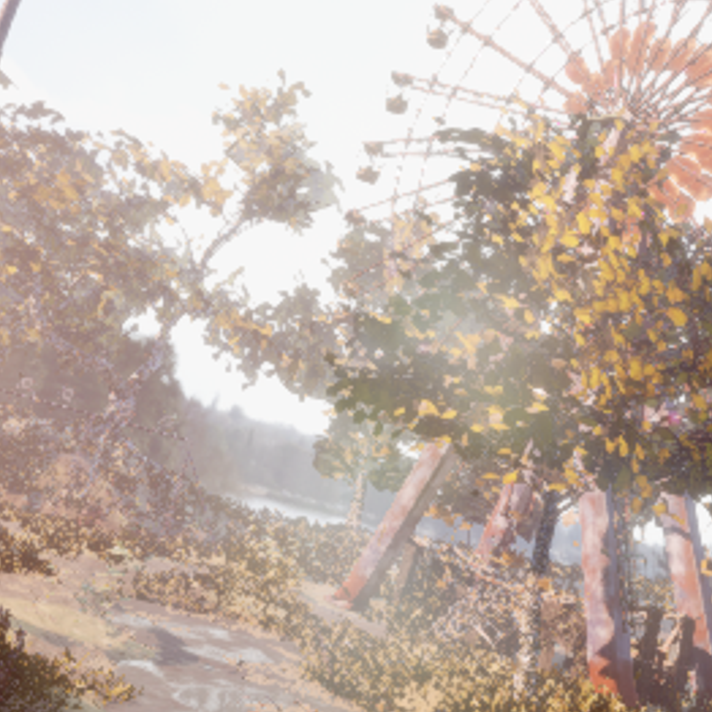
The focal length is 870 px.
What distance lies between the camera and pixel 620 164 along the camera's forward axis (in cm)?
2863

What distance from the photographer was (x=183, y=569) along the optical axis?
134 feet

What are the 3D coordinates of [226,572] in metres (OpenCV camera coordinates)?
(-6.14, 10.14, 42.45)

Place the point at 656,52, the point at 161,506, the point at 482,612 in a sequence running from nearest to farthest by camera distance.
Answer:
the point at 482,612 → the point at 656,52 → the point at 161,506

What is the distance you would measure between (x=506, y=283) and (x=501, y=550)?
2512cm

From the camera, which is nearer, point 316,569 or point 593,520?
point 593,520

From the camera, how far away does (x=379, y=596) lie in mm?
49634

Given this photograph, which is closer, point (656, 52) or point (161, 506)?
point (656, 52)

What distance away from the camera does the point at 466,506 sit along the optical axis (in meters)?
69.9

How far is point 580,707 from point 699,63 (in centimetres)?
3414

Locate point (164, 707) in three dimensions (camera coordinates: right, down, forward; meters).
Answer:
(-4.46, 8.12, 21.04)

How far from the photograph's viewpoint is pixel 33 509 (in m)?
49.9

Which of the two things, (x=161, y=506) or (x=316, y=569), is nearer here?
(x=316, y=569)

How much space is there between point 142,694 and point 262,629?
14093 mm

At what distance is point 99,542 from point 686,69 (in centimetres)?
3786

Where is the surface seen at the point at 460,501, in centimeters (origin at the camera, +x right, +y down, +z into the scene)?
(794, 1075, 6681)

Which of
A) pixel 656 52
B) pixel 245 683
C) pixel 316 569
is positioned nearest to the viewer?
pixel 245 683

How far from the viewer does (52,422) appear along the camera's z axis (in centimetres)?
6180

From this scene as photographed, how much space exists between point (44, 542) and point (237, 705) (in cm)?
1780

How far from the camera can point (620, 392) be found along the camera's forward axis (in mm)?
23250

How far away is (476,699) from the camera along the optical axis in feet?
84.1

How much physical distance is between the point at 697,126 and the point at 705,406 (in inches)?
880

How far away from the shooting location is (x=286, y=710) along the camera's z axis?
23.7 meters
